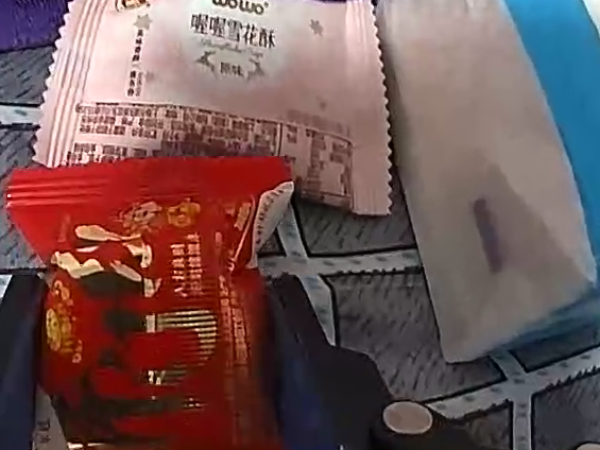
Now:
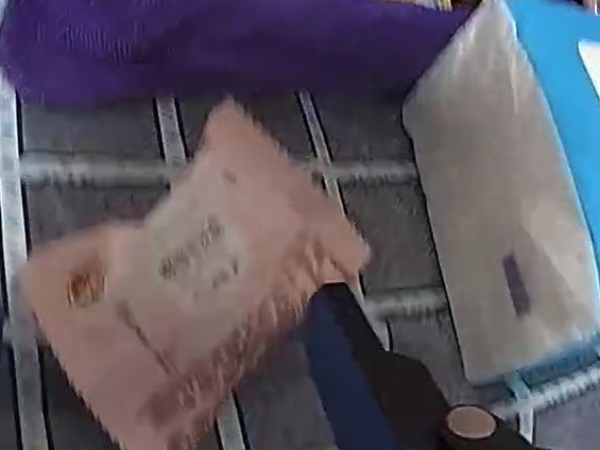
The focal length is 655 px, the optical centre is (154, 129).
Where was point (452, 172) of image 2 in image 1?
[413, 105]
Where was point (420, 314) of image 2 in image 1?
[382, 278]
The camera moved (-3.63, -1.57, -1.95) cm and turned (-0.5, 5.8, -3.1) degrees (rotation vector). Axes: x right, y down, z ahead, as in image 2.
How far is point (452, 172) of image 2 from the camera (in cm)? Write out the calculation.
In image 1: (413, 105)
Lens distortion: too large to triangulate
Depth ≈ 16.5 cm
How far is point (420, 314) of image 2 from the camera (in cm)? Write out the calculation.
In image 1: (382, 278)
Lens distortion: too large to triangulate
Depth ≈ 15.9 cm
